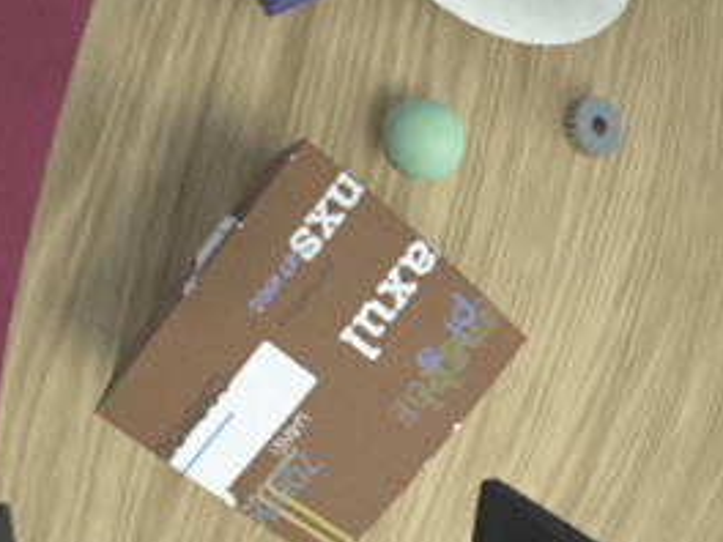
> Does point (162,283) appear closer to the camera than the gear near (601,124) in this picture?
Yes.
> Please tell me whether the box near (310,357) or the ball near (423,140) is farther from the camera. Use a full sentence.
Of the two, the box near (310,357) and the ball near (423,140), the farther is the ball.
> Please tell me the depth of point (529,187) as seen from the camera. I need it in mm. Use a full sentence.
From where the picture was taken, point (529,187) is about 334 mm away.
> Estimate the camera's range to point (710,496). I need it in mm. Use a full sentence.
Point (710,496) sits 411 mm from the camera.
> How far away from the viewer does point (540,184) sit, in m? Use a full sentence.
Point (540,184) lies at roughly 0.34 m from the camera.
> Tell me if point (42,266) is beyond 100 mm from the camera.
Yes.
